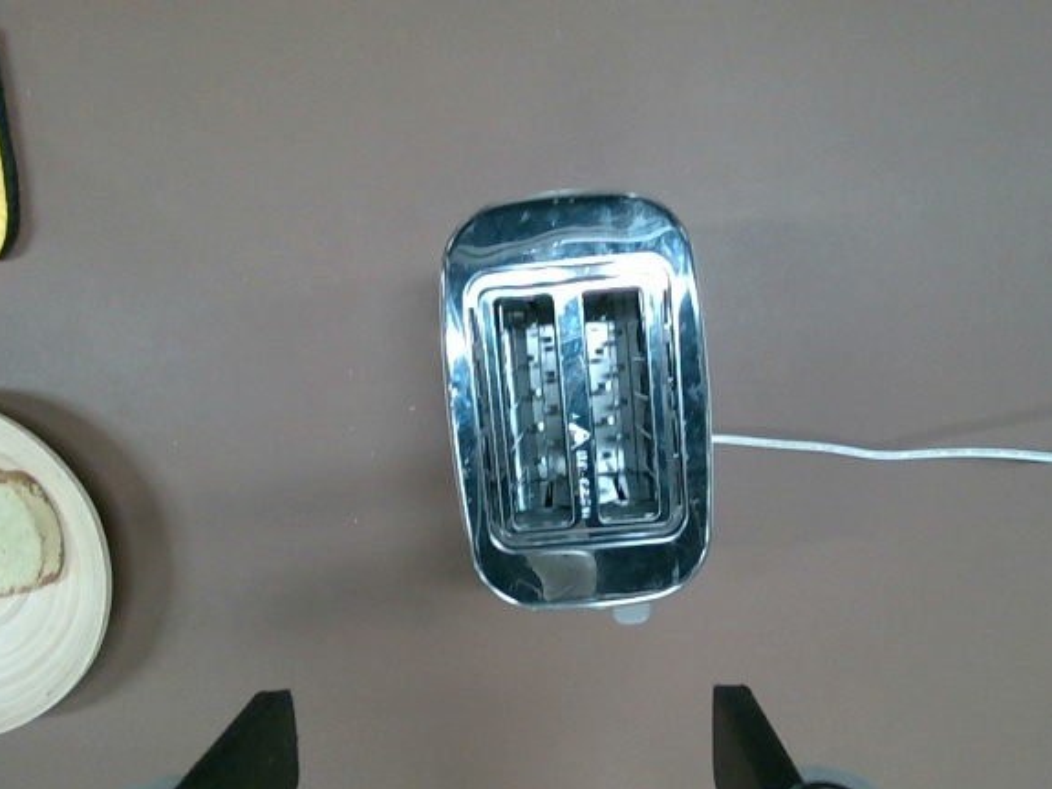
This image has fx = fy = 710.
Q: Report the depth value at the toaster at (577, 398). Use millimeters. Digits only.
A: 424
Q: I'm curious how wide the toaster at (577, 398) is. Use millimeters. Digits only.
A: 154
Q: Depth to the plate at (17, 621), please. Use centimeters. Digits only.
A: 61.9
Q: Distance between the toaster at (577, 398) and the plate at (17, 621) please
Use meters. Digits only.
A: 0.556
